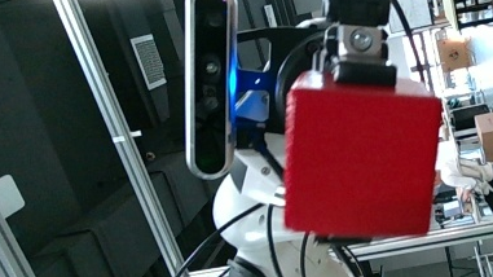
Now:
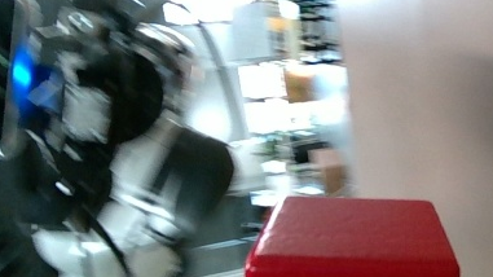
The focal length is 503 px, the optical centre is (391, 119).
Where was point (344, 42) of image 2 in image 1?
out of view
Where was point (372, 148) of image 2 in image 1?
out of view
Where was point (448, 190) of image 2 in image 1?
out of view
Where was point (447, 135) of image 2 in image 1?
out of view
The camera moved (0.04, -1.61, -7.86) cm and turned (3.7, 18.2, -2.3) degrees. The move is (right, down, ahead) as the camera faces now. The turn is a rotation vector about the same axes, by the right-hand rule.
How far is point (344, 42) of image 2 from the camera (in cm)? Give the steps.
Match in image 1: out of view, so can't triangulate
Depth ≈ 129.6 cm
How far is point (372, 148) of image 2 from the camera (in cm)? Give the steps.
Match in image 1: out of view, so can't triangulate
Depth ≈ 114.2 cm
